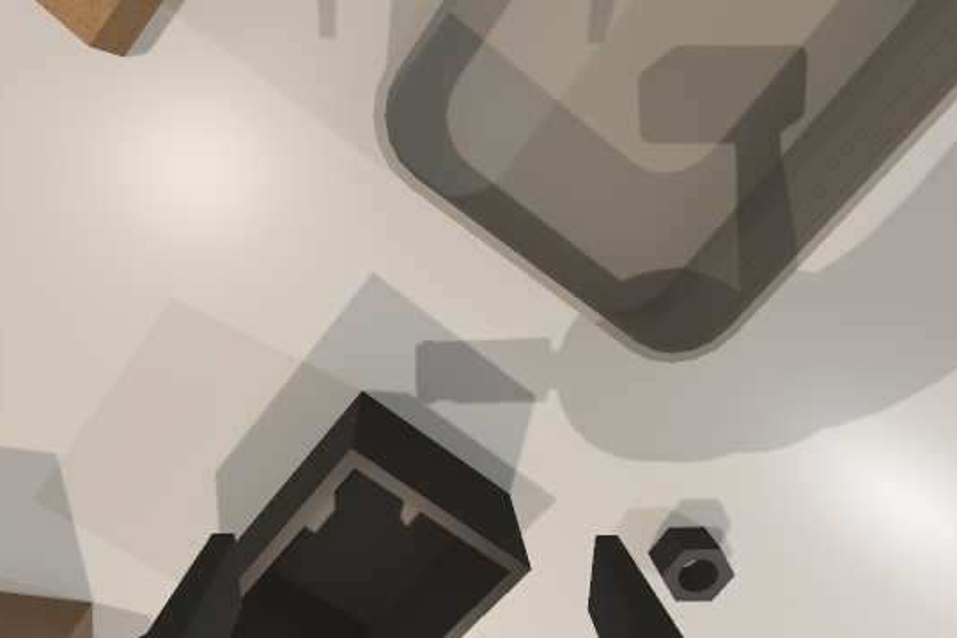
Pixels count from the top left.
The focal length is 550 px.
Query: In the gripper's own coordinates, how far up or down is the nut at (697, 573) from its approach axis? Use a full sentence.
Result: The up/down move of the end effector in its own frame that lines it up with the nut at (697, 573) is 108 mm down.
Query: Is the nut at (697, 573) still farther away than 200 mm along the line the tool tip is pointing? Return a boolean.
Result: false
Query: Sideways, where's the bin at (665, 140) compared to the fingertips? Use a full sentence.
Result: Seen from the wrist camera, the bin at (665, 140) is offset from the fingertips by 102 mm to the right.
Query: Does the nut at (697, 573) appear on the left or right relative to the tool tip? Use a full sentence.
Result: To center on the nut at (697, 573), the arm must translate right.
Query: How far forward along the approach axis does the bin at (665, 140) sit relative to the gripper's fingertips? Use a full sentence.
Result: Looking down the gripper's axis, the fingertips are behind the bin at (665, 140) by 123 mm.
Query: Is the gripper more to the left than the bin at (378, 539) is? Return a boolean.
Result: false
